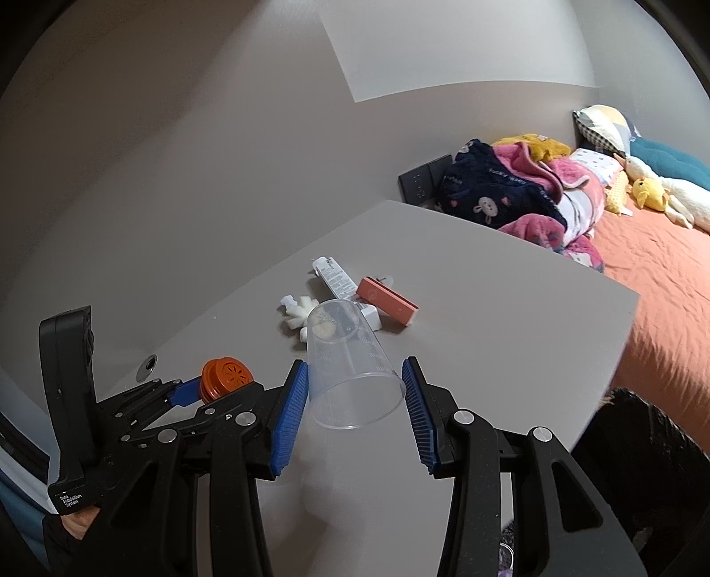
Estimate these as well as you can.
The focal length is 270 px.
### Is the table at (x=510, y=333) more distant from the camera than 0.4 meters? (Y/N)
N

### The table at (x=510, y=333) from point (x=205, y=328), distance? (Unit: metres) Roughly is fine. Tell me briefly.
About 0.43 meters, straight-line.

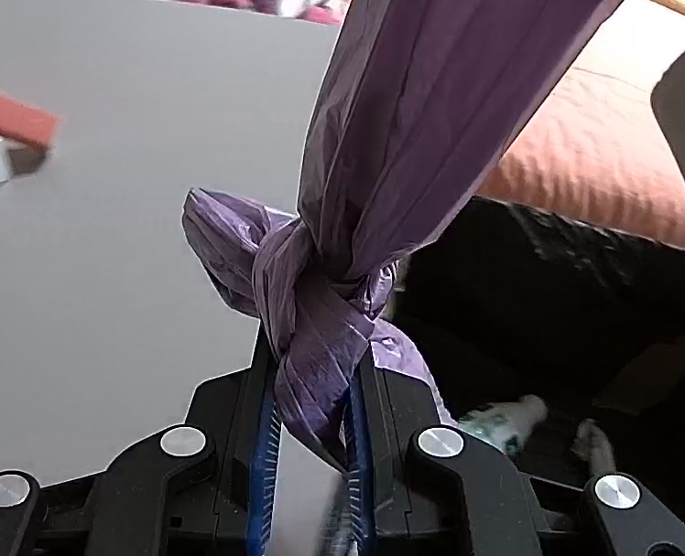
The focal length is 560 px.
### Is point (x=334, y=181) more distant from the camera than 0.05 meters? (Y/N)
Y

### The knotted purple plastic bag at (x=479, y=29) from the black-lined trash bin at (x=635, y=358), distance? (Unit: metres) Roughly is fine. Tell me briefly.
About 0.50 meters, straight-line.

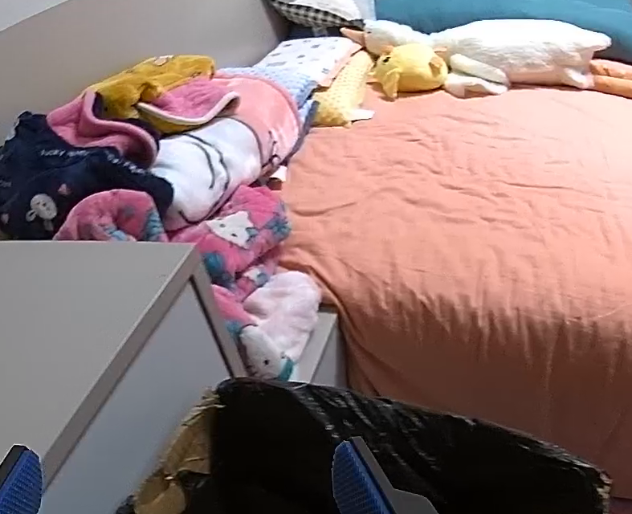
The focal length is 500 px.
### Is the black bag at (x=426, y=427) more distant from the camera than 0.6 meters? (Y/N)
N

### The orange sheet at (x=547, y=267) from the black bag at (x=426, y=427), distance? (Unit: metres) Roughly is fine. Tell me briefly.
About 0.49 meters, straight-line.

